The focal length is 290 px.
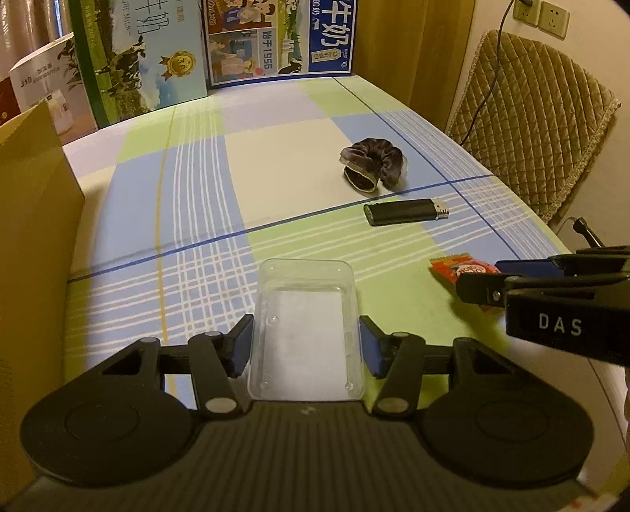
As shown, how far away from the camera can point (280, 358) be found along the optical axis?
5.21 inches

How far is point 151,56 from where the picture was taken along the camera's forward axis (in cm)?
33.6

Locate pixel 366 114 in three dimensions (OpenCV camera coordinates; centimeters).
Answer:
(8.7, -20.0, 39.5)

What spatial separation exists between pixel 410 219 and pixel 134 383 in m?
0.241

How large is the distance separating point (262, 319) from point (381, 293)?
96 millimetres

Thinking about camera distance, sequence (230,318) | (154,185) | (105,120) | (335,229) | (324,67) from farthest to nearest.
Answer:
1. (324,67)
2. (105,120)
3. (154,185)
4. (335,229)
5. (230,318)

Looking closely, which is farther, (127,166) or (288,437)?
(127,166)

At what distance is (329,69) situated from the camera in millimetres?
494

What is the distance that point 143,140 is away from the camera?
34.1cm

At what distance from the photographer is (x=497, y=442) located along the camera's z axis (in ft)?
0.132

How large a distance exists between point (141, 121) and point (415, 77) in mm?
704

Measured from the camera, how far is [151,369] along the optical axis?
0.234 feet

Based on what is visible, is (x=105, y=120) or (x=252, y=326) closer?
(x=252, y=326)

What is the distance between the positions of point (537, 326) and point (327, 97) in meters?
0.444

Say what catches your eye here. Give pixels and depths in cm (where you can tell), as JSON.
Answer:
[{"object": "black lighter", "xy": [405, 212], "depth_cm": 24.9}, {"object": "brown cardboard box", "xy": [31, 236]}, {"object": "clear plastic tray", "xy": [305, 327]}, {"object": "dark scrunchie", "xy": [372, 167], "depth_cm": 25.1}, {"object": "quilted chair", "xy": [527, 130], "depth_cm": 53.5}]

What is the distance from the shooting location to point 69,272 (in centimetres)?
19.8

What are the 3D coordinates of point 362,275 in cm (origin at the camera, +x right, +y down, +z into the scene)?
(4.0, 1.9, 21.3)

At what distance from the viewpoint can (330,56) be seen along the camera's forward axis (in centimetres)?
47.4
